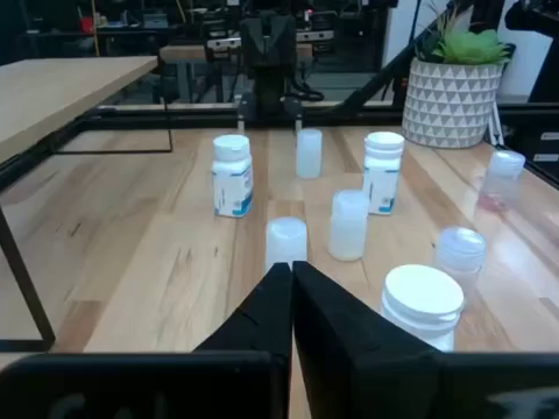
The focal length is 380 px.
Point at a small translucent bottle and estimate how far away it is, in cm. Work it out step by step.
Location: (500, 190)
Edge pixels: (496, 210), (508, 151)
Apparent size = √((508 − 496)² + (210 − 151)²) = 60 px
Actual size ≈ 6.6 cm
Distance from the camera = focal length × actual size ÷ apparent size = 380 × 6.6 ÷ 60 = 41.8 cm
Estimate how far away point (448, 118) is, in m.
0.57
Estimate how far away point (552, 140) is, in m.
0.70
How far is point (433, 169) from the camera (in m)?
0.53
